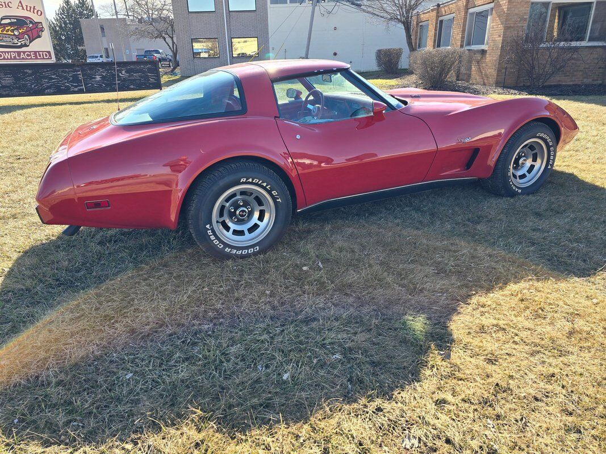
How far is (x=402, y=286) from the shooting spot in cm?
283

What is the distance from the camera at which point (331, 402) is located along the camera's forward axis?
77.4 inches

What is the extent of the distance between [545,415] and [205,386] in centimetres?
164

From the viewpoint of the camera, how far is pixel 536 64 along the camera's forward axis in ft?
39.7

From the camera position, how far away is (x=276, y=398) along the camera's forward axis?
1.99 metres

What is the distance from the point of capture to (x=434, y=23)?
18859mm

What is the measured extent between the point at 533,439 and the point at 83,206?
288 cm

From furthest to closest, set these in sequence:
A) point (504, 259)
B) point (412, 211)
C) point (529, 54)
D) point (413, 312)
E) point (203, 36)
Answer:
point (203, 36), point (529, 54), point (412, 211), point (504, 259), point (413, 312)

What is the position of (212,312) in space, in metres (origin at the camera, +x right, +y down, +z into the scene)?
(-0.58, 0.56, 2.61)

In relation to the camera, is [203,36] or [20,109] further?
[203,36]

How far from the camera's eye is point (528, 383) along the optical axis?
204cm

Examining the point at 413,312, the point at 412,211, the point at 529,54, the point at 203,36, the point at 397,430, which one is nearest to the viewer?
the point at 397,430

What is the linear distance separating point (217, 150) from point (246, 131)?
27cm

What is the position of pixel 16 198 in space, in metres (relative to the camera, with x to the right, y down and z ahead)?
(-3.23, -0.32, 4.54)

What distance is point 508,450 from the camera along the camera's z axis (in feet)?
5.67

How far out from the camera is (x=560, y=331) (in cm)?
237

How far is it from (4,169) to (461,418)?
6.38 meters

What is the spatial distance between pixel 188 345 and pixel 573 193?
4075 mm

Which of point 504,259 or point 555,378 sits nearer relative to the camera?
point 555,378

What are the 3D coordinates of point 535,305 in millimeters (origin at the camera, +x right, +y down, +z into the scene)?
(1490, 505, 2590)

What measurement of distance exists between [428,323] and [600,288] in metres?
1.31

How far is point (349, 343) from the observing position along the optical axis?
231 centimetres

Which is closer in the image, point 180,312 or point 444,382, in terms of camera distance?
point 444,382
